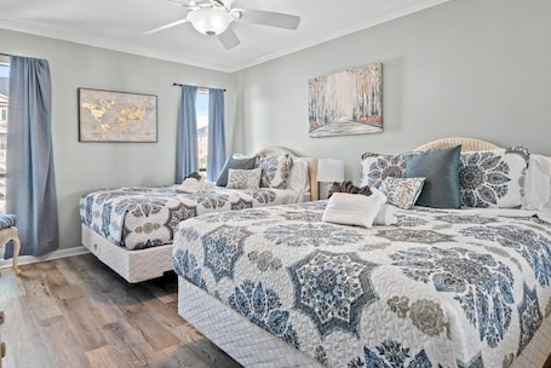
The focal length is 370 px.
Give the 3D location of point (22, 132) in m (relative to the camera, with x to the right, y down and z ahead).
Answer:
(-2.62, -0.54, 3.72)

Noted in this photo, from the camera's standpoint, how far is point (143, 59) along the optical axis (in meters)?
4.63

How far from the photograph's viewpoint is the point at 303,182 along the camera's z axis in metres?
4.30

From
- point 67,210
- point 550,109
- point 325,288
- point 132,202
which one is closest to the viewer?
point 325,288

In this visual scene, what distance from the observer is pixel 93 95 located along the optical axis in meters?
4.22

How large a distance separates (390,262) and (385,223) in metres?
0.70

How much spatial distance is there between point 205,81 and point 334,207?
382 cm

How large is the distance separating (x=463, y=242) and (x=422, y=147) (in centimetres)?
184

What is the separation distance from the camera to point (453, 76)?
123 inches

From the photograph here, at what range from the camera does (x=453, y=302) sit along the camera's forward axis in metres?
1.13

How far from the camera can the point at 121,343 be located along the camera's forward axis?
7.64 feet

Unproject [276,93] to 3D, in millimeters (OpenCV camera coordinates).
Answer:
(14, -1227, 4894)

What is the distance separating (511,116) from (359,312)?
238cm

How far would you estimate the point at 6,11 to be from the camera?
3351mm

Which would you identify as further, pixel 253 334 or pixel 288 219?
pixel 288 219

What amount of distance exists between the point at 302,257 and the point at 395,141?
2395mm

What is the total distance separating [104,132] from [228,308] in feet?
10.8

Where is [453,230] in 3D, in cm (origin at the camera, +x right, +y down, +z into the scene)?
(90, 23, 190)

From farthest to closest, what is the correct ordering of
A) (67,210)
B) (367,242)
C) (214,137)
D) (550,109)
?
(214,137) → (67,210) → (550,109) → (367,242)

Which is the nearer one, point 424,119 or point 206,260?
point 206,260

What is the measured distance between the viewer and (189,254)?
216 centimetres

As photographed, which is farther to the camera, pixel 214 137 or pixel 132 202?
pixel 214 137

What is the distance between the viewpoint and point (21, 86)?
3686 millimetres
